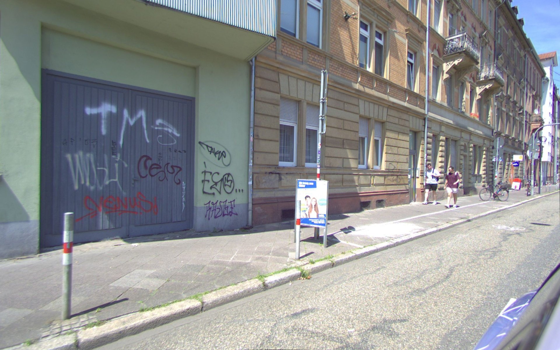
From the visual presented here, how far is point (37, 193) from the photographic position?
14.9ft

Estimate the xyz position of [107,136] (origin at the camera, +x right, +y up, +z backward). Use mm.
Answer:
(-3104, 620, -5334)

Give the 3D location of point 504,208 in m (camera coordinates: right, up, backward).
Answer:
(10.05, -1.55, -12.73)

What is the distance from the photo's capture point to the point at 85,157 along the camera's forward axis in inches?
201

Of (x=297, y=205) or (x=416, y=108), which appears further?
(x=416, y=108)

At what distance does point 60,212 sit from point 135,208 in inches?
46.5

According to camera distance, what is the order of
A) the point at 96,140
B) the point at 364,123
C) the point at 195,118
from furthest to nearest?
the point at 364,123 → the point at 195,118 → the point at 96,140

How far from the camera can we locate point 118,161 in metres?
5.47

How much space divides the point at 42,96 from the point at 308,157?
6.94 meters

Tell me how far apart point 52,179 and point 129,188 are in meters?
1.20

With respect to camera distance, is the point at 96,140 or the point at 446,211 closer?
the point at 96,140

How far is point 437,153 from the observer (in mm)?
15552

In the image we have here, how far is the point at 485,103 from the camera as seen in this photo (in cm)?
2103

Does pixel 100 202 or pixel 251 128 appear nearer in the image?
pixel 100 202

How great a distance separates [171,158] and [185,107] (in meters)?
1.11

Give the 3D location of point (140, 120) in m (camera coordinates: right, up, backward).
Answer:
(-2.68, 0.96, -5.72)

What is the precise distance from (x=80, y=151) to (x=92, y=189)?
68 cm

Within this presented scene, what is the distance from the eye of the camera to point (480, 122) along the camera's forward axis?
20.1 metres

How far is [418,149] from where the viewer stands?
14091 mm

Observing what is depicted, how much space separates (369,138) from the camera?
11.1 metres

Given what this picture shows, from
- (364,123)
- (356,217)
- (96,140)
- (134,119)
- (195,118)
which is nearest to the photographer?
(96,140)

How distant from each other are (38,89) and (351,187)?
8630mm

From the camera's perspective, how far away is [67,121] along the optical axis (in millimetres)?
4920
